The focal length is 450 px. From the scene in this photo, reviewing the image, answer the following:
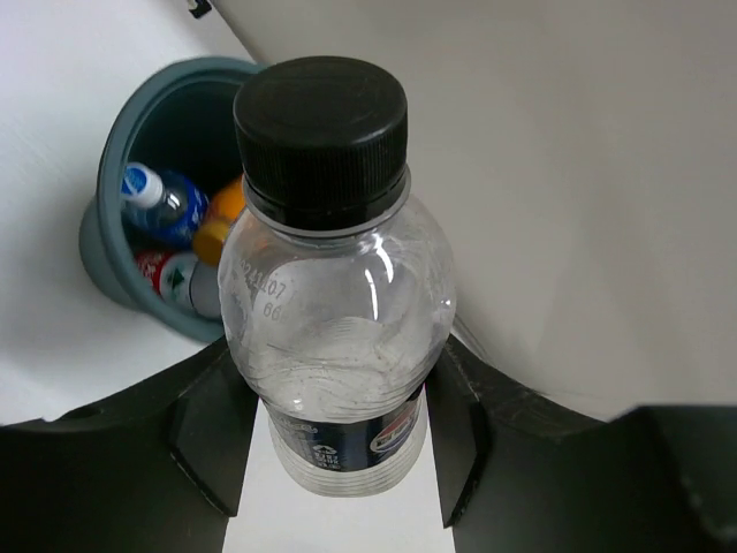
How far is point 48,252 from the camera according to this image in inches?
18.08

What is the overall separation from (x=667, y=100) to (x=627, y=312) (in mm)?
358

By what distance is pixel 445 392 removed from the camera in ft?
0.361

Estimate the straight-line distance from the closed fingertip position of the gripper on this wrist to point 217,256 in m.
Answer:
0.272

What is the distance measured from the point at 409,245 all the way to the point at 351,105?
0.030 m

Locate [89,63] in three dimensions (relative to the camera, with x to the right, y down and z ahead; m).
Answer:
(-0.300, -0.241, 0.496)

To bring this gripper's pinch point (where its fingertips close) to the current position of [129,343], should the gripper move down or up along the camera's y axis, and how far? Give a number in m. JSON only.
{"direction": "down", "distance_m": 0.054}

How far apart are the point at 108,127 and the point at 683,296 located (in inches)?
29.92

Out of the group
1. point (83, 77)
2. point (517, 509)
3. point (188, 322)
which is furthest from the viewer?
point (83, 77)

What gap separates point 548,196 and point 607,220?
7.9cm

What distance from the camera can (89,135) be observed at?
1.613 feet

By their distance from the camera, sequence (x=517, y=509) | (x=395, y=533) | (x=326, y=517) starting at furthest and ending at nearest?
(x=395, y=533) → (x=326, y=517) → (x=517, y=509)

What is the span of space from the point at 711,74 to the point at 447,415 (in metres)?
0.469

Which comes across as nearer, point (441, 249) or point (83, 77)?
point (441, 249)

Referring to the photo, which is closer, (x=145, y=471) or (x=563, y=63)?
(x=145, y=471)

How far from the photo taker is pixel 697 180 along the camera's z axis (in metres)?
0.481

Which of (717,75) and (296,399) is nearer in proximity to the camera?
(296,399)

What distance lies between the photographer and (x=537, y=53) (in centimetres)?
45.7

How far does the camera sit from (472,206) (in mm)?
671

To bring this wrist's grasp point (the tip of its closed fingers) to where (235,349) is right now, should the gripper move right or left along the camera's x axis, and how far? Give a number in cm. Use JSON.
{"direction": "left", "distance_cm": 2.2}

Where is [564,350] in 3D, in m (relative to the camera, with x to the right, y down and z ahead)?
(0.388, 0.132, 0.852)

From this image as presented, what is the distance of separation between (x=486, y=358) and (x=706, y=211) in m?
0.571

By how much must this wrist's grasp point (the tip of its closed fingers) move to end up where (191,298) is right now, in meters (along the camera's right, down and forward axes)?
(-0.149, 0.000, 0.264)

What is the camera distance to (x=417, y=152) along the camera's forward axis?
0.639m

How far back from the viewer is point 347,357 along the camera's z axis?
9.3 cm

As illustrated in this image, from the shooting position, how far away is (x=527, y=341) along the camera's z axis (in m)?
0.886

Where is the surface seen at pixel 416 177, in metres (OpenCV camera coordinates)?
(0.085, -0.155, 0.680)
